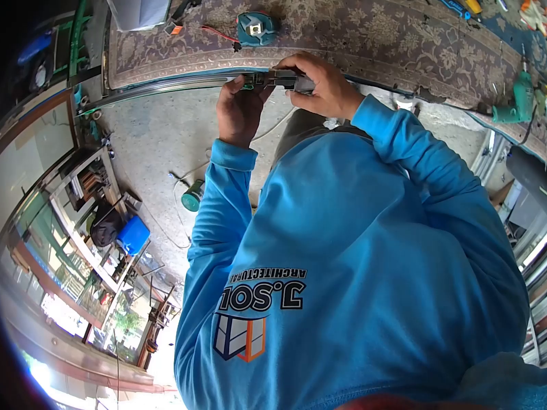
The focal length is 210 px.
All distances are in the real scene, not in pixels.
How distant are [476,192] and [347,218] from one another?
0.652 feet

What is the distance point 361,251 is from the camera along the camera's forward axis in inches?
6.96

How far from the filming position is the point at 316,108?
10.83 inches

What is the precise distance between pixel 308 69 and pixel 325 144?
117 mm

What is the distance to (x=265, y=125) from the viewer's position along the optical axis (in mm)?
1239

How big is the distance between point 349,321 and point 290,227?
0.129 m

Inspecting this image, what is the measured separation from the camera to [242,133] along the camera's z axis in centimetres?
31.6

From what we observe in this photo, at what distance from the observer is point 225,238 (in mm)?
334

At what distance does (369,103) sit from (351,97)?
0.096 ft

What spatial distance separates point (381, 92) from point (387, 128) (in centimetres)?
95.3

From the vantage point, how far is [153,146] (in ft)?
5.005

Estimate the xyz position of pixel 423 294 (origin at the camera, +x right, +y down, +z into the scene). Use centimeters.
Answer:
(11.5, 7.4, 12.5)

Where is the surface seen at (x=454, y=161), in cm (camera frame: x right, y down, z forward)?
(25.8, -6.5, 21.7)

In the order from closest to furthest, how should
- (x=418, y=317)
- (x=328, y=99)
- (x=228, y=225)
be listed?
(x=418, y=317) → (x=328, y=99) → (x=228, y=225)

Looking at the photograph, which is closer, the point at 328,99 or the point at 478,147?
the point at 328,99

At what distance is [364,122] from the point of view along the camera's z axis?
26.8 centimetres

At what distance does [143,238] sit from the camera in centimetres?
211.0

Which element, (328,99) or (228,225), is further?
(228,225)

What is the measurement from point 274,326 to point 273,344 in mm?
16

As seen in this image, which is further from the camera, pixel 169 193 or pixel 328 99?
pixel 169 193

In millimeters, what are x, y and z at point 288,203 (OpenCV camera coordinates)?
(19, -2, 266)

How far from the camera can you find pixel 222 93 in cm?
25.9

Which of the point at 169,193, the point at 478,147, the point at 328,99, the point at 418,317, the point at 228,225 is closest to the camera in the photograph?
the point at 418,317
